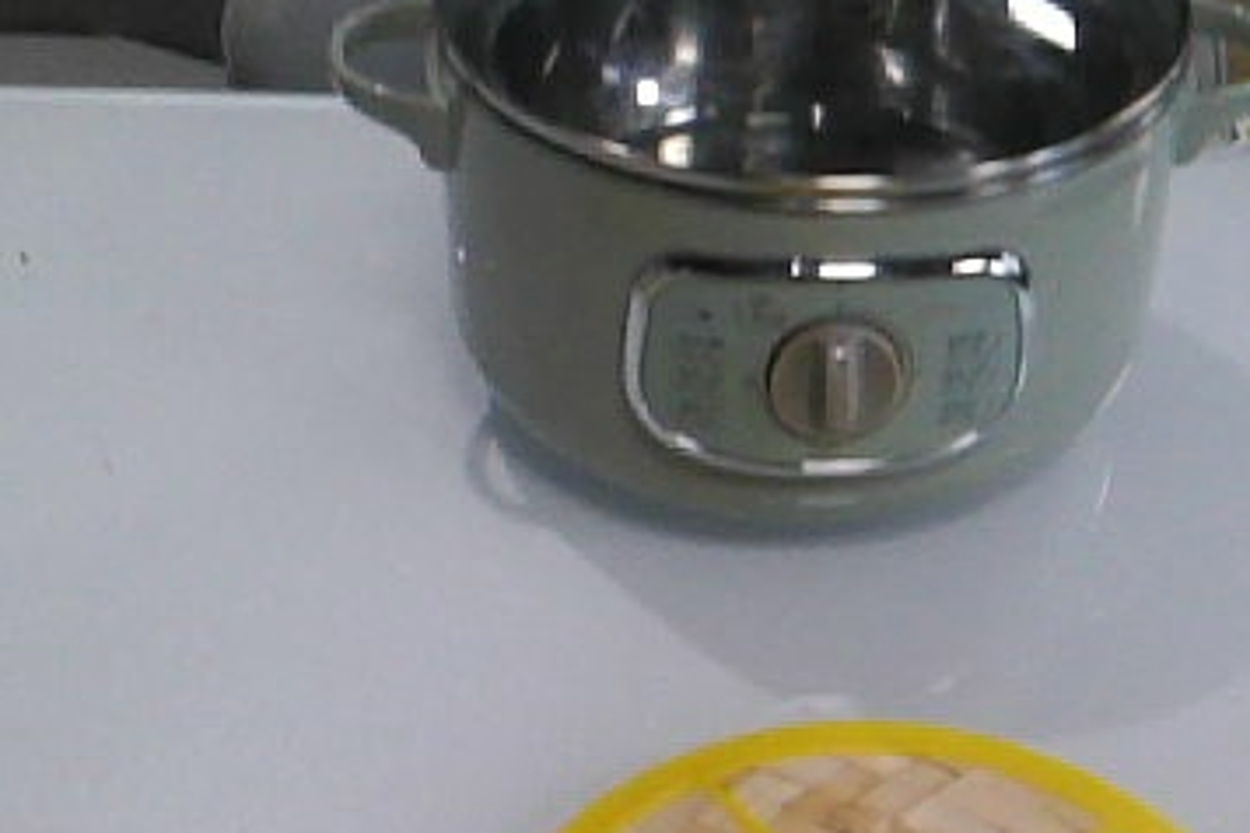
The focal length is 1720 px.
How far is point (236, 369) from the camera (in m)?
0.637
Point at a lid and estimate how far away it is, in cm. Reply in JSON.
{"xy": [1024, 19], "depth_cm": 54.8}
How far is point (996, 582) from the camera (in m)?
0.570
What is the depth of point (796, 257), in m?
0.482
